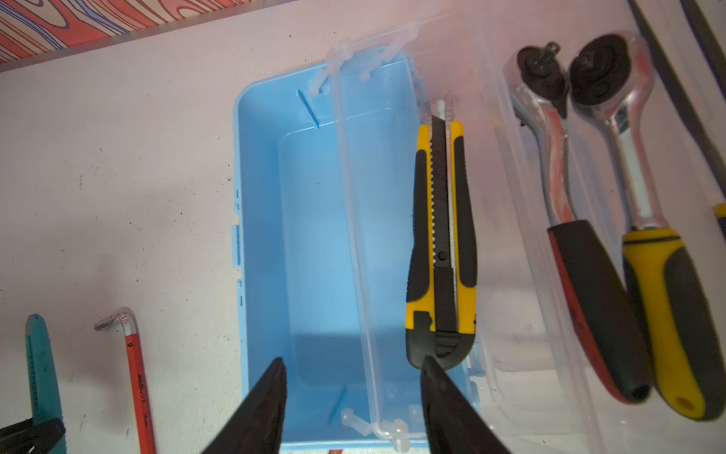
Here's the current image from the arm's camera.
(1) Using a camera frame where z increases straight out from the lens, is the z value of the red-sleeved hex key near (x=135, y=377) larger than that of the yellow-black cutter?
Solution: yes
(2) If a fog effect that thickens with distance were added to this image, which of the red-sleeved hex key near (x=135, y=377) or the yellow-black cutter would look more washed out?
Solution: the red-sleeved hex key
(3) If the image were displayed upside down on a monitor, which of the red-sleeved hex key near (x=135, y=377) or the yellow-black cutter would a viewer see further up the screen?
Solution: the red-sleeved hex key
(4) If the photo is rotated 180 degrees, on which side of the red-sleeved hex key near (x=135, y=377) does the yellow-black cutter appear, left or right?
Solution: left
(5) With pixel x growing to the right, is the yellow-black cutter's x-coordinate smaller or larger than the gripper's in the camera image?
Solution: larger
